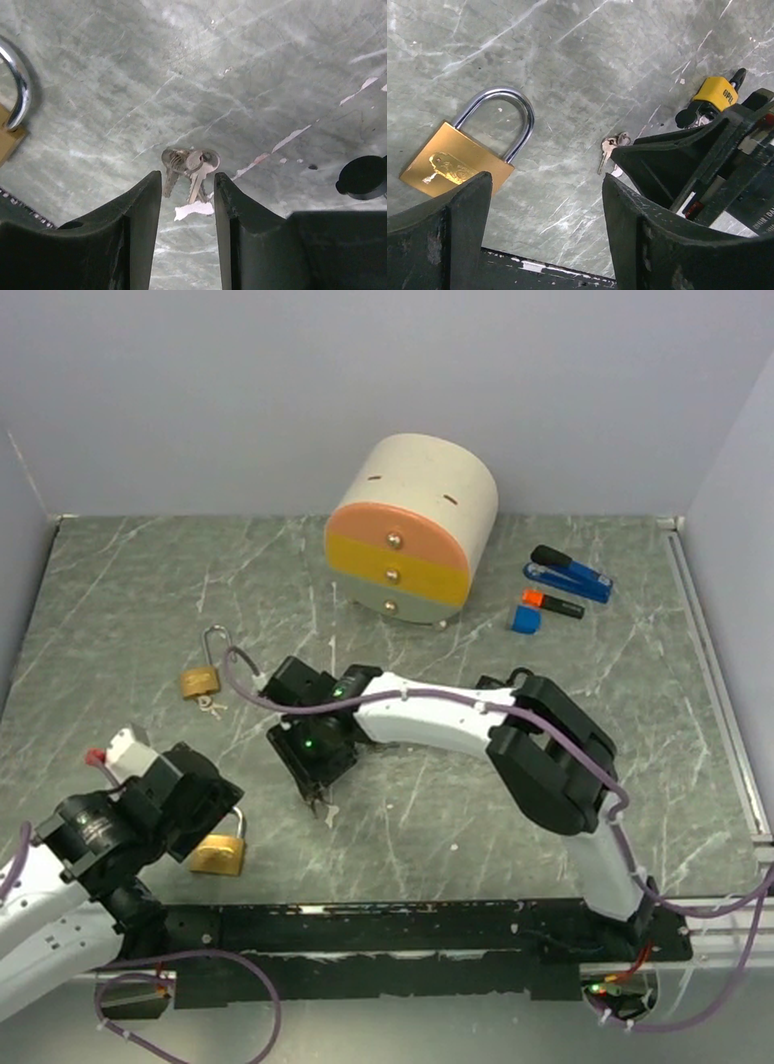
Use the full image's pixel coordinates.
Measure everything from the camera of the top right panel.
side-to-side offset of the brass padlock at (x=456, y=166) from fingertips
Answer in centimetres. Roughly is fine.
7 left
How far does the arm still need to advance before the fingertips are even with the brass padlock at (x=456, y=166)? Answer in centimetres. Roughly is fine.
3
